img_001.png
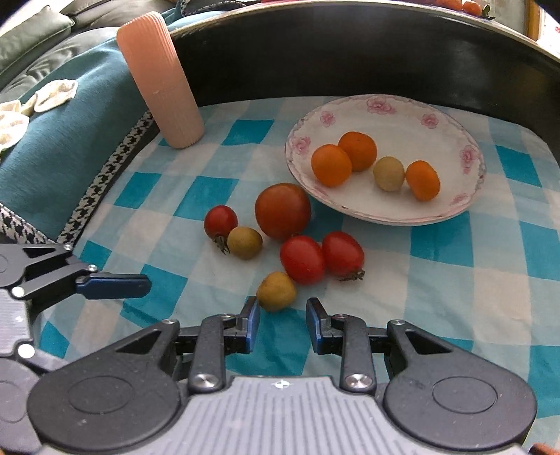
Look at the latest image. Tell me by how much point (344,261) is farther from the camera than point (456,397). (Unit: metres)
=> 0.124 metres
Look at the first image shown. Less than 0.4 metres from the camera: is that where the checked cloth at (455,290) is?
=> yes
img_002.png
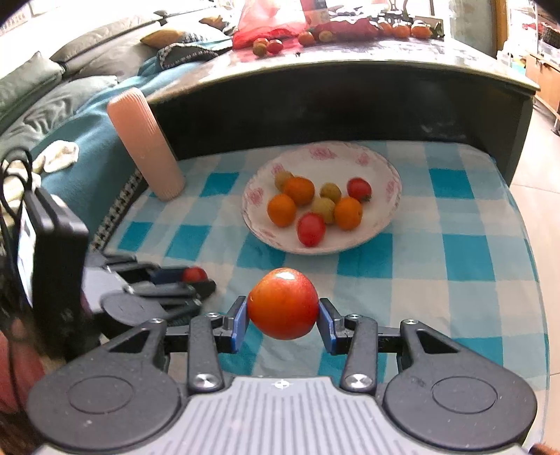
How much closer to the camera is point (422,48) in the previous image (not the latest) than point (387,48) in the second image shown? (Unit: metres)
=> 0.090 metres
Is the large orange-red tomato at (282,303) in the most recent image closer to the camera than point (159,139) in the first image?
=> yes
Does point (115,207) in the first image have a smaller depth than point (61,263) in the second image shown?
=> no
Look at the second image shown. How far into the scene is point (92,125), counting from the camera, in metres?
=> 0.347 metres
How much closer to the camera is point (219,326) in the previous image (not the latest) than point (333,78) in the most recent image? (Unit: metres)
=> 0.194 metres
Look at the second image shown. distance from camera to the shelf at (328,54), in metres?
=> 0.294 metres
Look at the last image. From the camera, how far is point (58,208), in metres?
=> 0.098 metres
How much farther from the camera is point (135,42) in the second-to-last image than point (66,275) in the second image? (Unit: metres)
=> 0.082 metres
